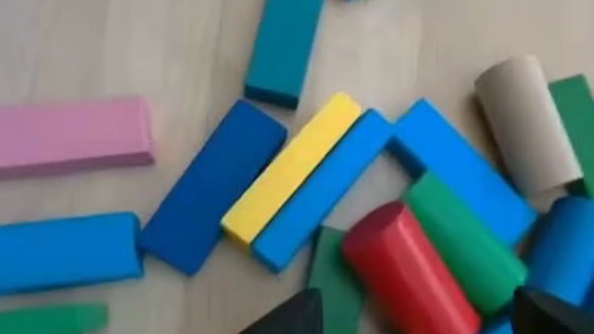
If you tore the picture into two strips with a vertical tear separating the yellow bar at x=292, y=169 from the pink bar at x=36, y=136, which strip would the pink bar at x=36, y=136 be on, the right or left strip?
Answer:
left
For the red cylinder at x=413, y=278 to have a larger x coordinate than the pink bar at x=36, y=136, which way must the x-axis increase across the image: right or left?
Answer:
right
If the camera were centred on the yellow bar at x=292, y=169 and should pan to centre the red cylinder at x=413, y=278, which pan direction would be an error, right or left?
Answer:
left
